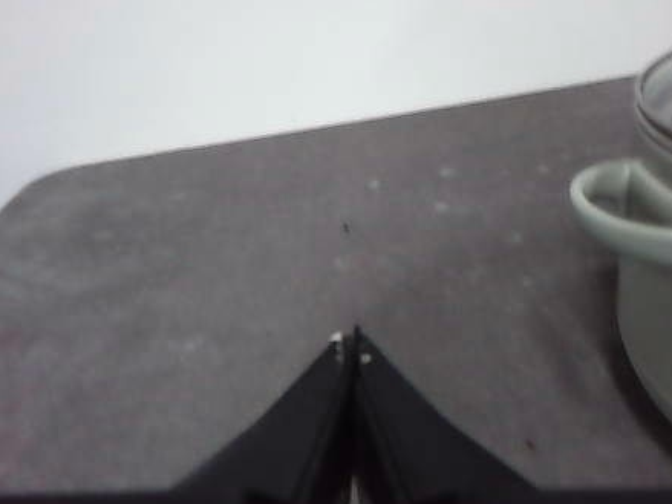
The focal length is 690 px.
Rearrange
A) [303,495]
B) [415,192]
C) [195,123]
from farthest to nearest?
[195,123] → [415,192] → [303,495]

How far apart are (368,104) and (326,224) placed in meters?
0.275

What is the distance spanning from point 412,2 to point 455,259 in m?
0.379

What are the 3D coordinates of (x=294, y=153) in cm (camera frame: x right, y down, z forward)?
(-4.3, -10.2, 72.0)

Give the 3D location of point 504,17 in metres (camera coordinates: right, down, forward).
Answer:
(0.183, -0.255, 0.744)

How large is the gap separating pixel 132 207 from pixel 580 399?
1.520 ft

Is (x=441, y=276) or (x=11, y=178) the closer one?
(x=441, y=276)

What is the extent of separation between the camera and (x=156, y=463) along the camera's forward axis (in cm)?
34.5

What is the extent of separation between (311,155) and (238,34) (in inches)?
6.27

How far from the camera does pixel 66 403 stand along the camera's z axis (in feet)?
1.314

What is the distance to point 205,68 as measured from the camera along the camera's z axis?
2.469 feet

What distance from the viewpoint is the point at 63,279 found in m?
0.542

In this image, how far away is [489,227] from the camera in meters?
0.501

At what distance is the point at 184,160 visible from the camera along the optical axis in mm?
759

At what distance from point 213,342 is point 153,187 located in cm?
31.3

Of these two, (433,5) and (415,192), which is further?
(433,5)

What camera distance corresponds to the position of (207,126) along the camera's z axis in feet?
2.569

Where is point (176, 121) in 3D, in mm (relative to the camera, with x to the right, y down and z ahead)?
(-178, -146, 778)

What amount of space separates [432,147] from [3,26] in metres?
0.461

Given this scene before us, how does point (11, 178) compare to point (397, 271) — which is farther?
point (11, 178)

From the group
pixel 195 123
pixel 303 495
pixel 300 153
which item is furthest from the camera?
pixel 195 123

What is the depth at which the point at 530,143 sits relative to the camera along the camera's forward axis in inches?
25.00

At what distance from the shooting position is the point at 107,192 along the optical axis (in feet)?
2.323
